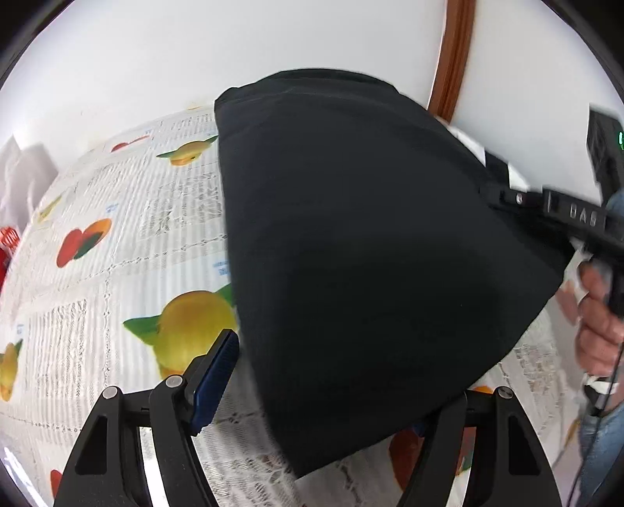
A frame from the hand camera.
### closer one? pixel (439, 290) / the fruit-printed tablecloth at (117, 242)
Pixel (439, 290), by the look of it.

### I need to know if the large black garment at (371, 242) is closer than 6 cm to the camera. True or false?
false

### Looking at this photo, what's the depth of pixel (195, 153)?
Estimated at 24.0 cm.

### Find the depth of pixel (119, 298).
Its depth is about 12.5 cm.

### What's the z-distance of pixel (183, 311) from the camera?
Roughly 12.5 cm from the viewpoint.

